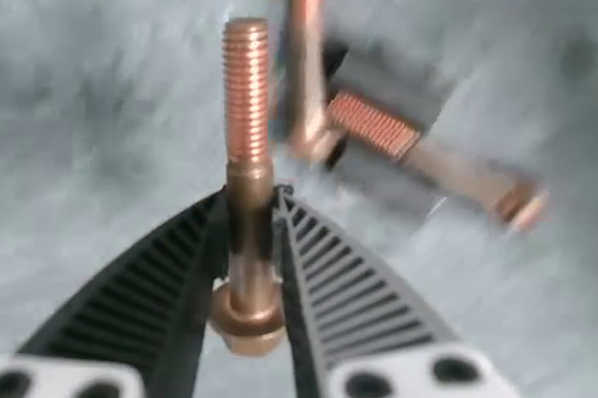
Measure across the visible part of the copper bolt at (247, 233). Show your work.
Actual size ≈ 7.3 cm
Opposite edges: (247, 18), (247, 354)
Apparent size = 354 - 18 = 336 px
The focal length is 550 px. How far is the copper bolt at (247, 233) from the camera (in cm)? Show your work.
Depth = focal length * actual size / apparent size = 550 * 7.3 / 336 = 11.9 cm
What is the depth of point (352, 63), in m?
0.169
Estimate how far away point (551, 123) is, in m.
0.175
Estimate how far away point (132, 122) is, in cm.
18.6
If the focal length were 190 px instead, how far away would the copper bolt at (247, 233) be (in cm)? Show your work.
Depth = focal length * actual size / apparent size = 190 * 7.3 / 336 = 4.1 cm
